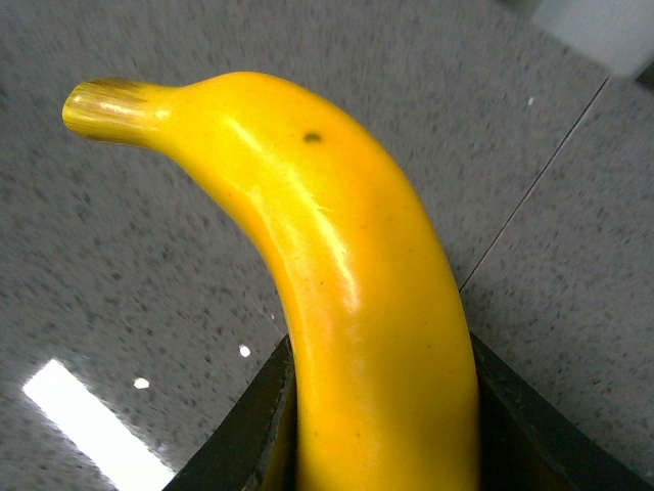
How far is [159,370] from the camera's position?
15.0cm

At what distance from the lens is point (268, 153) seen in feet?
0.25

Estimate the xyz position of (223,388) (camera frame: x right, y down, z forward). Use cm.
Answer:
(-3.8, 5.0, 14.9)

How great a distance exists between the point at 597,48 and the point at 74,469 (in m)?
0.31

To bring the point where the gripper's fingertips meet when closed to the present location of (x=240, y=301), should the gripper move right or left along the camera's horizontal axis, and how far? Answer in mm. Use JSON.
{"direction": "left", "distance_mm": 42}

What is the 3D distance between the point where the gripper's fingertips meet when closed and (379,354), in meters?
0.03

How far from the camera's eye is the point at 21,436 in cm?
14.0

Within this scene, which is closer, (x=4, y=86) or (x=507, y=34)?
(x=4, y=86)

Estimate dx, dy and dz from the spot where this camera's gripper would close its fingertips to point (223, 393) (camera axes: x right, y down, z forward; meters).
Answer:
(-0.046, 0.030, 0.048)

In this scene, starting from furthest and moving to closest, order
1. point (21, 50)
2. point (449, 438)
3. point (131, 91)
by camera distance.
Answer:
point (21, 50) → point (131, 91) → point (449, 438)

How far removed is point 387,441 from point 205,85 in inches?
3.16

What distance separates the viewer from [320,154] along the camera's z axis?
0.248 ft

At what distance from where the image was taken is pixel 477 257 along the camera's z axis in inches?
6.86

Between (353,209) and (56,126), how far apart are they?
0.18 metres

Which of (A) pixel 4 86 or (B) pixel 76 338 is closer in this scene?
(B) pixel 76 338

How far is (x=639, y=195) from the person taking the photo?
191 millimetres

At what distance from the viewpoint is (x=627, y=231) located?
0.18 m

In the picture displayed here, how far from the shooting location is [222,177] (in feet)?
0.27

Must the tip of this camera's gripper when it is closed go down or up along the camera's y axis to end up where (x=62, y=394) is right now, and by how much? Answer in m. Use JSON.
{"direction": "down", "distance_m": 0.029}

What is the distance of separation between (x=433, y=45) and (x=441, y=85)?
0.03m

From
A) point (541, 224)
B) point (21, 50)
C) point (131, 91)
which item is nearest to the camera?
point (131, 91)

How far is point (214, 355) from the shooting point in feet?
0.50

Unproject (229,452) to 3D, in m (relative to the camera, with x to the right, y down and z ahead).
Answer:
(-0.015, 0.032, 0.063)

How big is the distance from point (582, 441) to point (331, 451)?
0.133ft

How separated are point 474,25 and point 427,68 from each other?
46mm

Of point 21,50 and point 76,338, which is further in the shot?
point 21,50

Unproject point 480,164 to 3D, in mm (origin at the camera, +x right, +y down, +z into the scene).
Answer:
(73, -41, 192)
